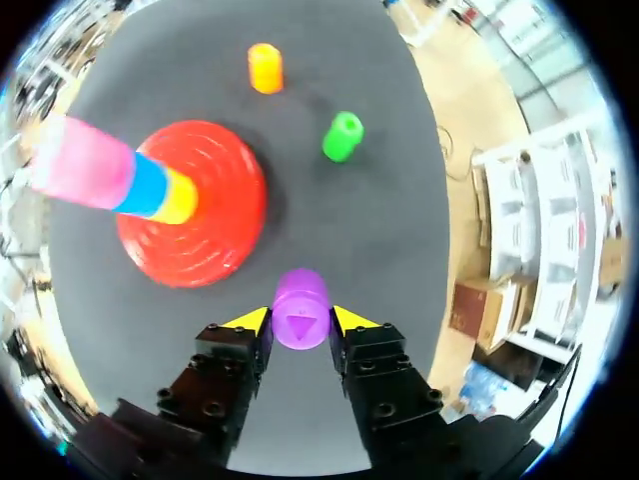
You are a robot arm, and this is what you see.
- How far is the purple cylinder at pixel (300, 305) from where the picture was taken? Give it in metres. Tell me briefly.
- Roughly 0.103 metres.
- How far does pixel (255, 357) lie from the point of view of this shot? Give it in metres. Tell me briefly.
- 0.076 metres from the camera.
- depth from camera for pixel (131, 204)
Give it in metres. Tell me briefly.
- It's roughly 0.094 metres from the lens.
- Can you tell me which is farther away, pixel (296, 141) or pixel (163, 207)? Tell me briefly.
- Pixel (296, 141), by depth.
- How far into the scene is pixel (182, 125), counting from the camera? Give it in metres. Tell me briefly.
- That's 0.171 metres.
